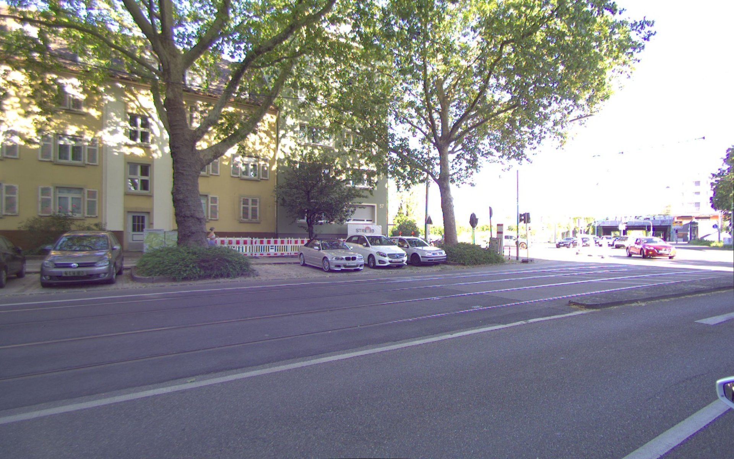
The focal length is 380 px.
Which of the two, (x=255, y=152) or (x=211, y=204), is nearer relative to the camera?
(x=211, y=204)

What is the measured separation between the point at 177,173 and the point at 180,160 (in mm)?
482

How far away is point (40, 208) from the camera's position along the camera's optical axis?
20733mm

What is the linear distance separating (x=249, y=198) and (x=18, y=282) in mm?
16371

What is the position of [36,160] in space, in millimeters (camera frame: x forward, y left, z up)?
(20711, 18318, 3825)

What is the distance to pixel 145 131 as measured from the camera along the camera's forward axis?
23547mm

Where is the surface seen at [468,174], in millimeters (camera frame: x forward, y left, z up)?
(25791, -6764, 3801)

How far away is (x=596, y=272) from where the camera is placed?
46.3 feet

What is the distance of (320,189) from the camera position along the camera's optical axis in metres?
24.9

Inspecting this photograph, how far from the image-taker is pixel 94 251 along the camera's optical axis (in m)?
11.3

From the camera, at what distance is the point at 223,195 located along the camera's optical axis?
26.0 meters

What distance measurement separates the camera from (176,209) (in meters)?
14.0

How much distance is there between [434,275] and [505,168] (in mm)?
16300

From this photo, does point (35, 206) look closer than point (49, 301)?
No

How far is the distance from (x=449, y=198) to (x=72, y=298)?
18.7 m

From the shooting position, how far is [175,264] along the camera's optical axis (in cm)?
1260

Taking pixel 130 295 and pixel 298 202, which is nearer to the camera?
pixel 130 295

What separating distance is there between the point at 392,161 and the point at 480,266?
22.6ft

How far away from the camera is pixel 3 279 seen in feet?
38.7

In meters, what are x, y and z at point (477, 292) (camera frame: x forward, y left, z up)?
(9.22, -2.63, -1.40)

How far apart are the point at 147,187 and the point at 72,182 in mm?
3722

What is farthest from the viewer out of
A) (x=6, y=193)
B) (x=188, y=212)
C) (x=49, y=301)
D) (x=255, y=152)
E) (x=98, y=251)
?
(x=255, y=152)

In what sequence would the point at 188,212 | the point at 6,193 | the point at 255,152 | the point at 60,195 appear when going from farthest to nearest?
the point at 255,152 > the point at 60,195 > the point at 6,193 > the point at 188,212
